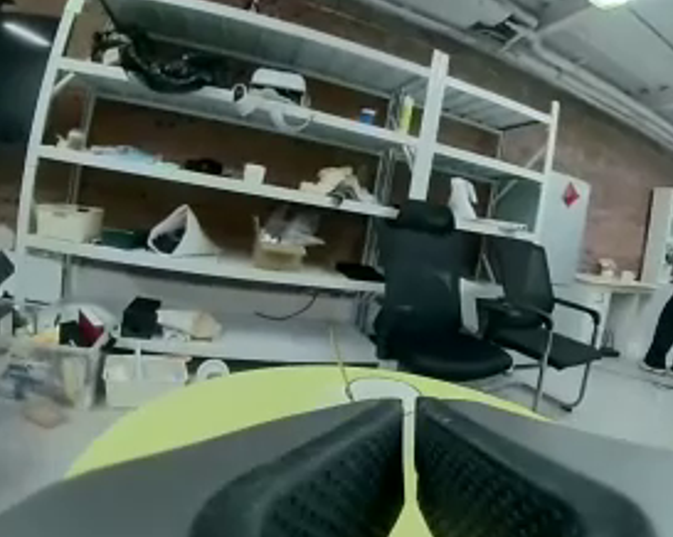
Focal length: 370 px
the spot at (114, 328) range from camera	1835 millimetres
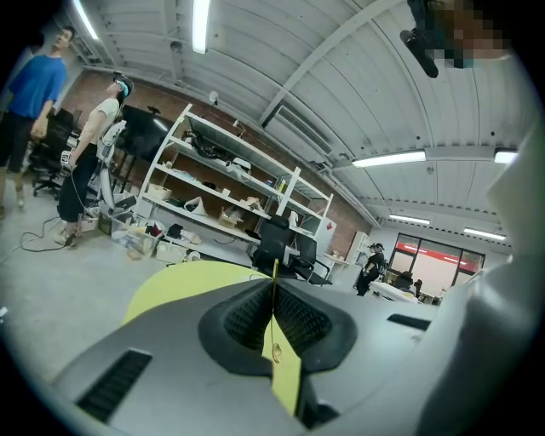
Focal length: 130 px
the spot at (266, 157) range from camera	2061 millimetres
